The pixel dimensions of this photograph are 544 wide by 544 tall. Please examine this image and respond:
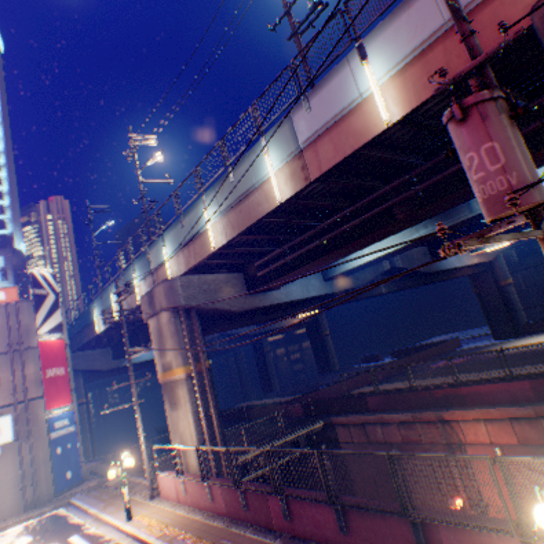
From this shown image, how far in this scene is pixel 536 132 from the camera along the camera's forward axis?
11.2 m

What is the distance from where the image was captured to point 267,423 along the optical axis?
102 ft

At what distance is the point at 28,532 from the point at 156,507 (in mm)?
7728

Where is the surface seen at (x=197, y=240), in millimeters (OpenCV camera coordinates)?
(-3351, -1581, 20191)

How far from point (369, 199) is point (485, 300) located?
30039mm

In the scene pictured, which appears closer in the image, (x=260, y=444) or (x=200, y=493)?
(x=200, y=493)

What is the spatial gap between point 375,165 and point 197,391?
13.3m

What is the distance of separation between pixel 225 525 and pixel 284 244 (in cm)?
1101

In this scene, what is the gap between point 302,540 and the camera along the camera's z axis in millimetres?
12136

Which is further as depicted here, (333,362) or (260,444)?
(333,362)

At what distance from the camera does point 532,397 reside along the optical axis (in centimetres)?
1753

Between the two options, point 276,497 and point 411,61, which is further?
point 276,497

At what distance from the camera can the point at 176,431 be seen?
22.5 m

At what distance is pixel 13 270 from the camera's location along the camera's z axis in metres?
54.4

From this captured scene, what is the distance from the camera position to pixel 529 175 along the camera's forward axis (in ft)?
17.4

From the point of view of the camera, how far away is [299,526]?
1239 cm

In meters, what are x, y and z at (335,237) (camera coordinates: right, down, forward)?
(2.62, -1.51, 17.87)

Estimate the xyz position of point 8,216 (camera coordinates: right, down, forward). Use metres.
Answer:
(-32.70, -7.26, 55.49)

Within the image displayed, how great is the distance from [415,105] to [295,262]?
1082 cm

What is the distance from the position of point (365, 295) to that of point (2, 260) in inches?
1787

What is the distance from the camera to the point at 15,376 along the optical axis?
27441 millimetres

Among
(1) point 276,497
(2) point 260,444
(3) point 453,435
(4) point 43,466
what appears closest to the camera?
(1) point 276,497

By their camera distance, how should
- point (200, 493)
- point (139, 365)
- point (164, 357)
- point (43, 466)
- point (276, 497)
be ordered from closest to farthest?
point (276, 497), point (200, 493), point (164, 357), point (43, 466), point (139, 365)
